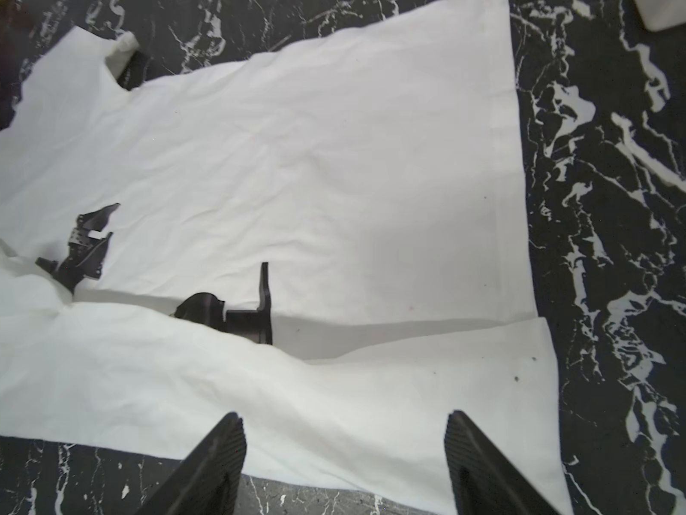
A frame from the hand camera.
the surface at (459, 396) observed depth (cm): 20
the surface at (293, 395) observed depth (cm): 23
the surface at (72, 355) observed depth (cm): 29
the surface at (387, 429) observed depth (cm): 21
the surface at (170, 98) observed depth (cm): 32
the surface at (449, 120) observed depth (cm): 24
